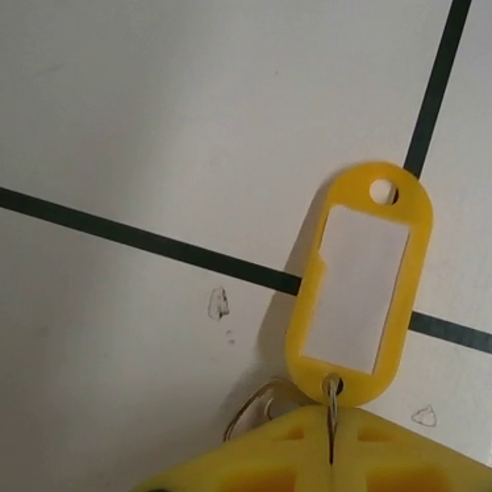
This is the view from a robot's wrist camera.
How wide is the yellow plastic tag at [349, 324], so I know how far to open the claw?
Answer:
~22mm
Please report the distance between the lens and the yellow plastic tag at [349, 324].
Answer:
~103mm
length the yellow plastic tag at [349, 324] please
Answer:
~43mm
